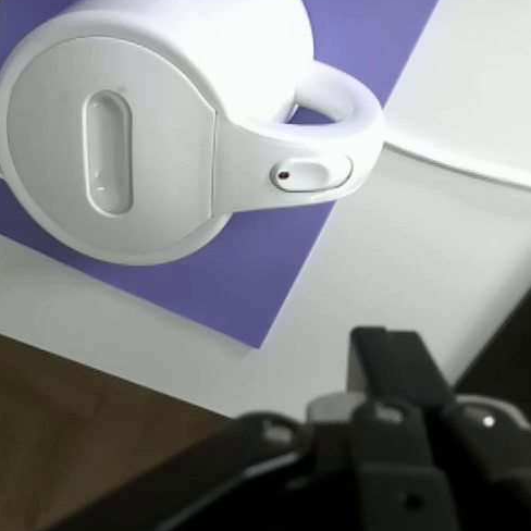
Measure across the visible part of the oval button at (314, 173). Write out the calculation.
Actual size ~ 3.6 cm
Opposite edges: (271, 176), (349, 172)
Size in the image = sqrt((349 - 271)**2 + (176 - 172)**2) = 78 px
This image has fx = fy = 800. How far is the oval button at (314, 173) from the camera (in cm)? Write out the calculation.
Distance = focal length * actual size / size in the image = 800 * 3.6 / 78 = 36.9 cm
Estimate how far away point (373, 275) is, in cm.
57.5
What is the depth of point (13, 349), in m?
1.757
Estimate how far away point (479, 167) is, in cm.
51.2
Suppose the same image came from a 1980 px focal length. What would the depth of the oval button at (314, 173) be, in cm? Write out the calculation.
Distance = focal length * actual size / size in the image = 1980 * 3.6 / 78 = 91.4 cm
